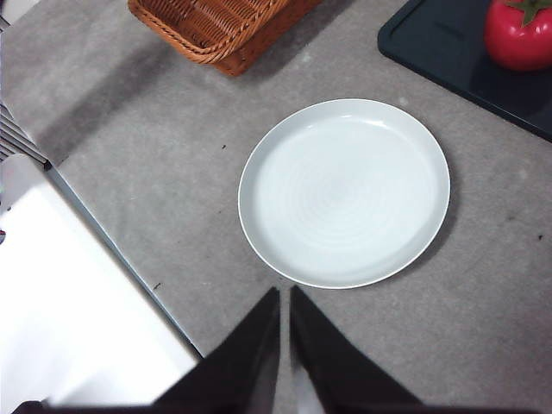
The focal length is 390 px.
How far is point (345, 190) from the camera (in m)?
0.355
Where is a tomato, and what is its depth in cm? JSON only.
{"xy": [519, 34], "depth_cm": 31.7}
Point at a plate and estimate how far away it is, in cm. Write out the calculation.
Position in the image: (345, 189)
Edges: (238, 193), (449, 193)
Apparent size = 449 - 238 = 211 px
Physical size ≈ 18.5 cm
Distance from the camera = focal length × physical size / apparent size = 390 × 18.5 / 211 = 34.2 cm
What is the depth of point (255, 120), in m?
0.421
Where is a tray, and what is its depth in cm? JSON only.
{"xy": [448, 42], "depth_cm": 39.1}
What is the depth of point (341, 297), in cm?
32.2
